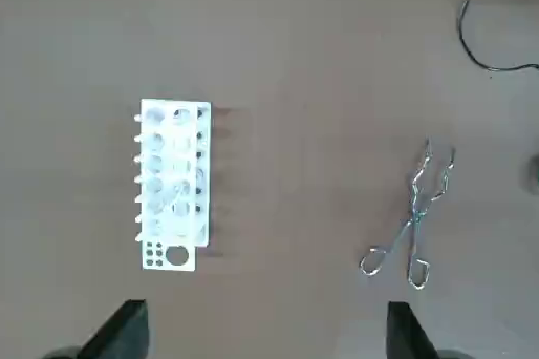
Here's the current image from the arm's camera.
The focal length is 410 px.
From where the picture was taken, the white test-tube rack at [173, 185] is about 52cm away.
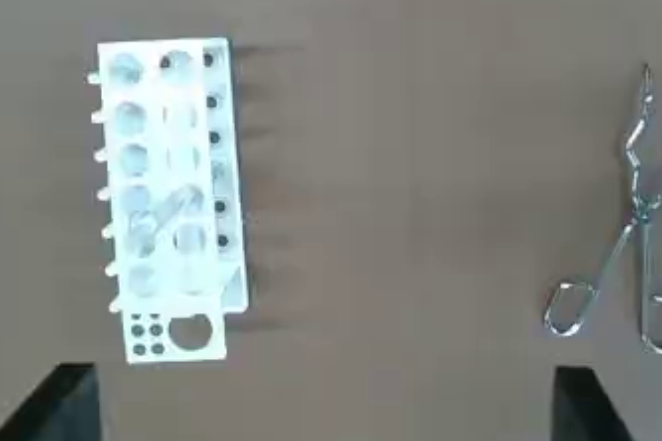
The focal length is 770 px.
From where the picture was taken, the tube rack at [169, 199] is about 52cm away.
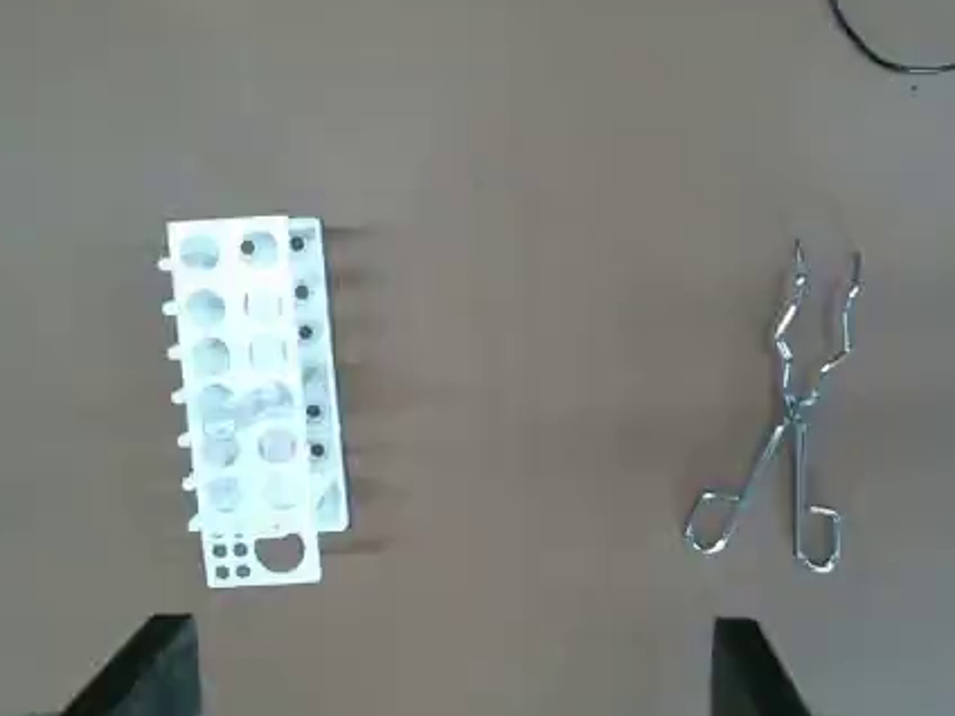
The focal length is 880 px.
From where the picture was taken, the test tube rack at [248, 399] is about 52cm away.
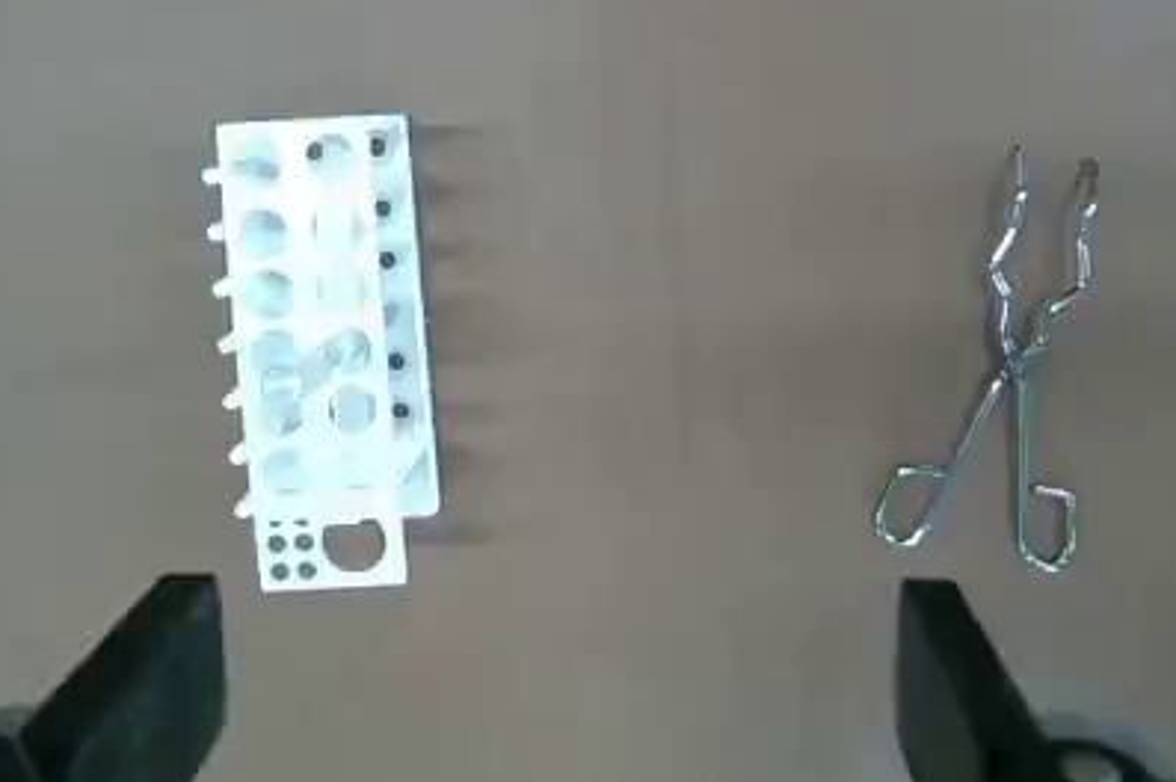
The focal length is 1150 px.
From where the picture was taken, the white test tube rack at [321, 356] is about 53cm away.
